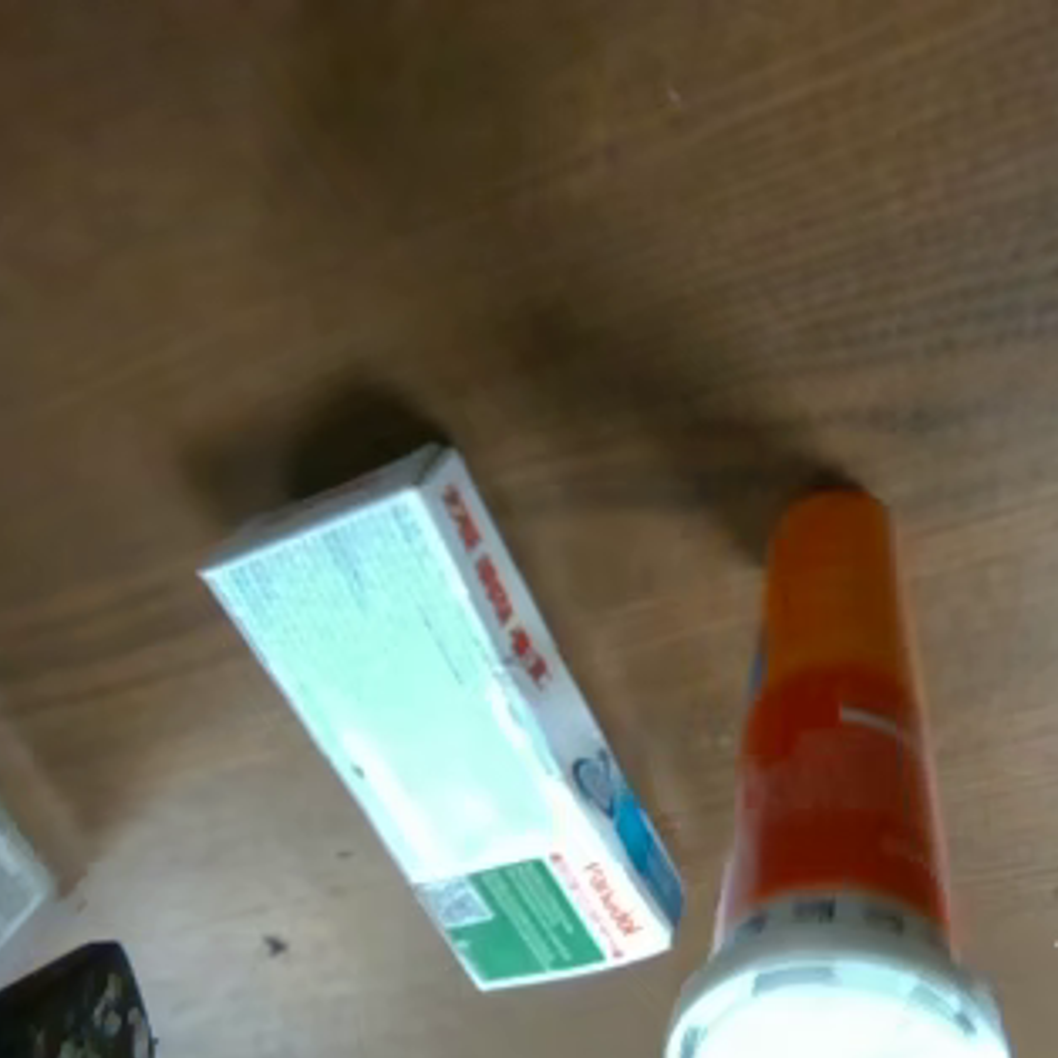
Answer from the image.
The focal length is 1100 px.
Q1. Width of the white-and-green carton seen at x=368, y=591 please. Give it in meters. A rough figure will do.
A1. ~0.05 meters

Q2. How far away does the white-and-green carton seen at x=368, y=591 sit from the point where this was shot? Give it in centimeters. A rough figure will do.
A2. ~21 centimeters

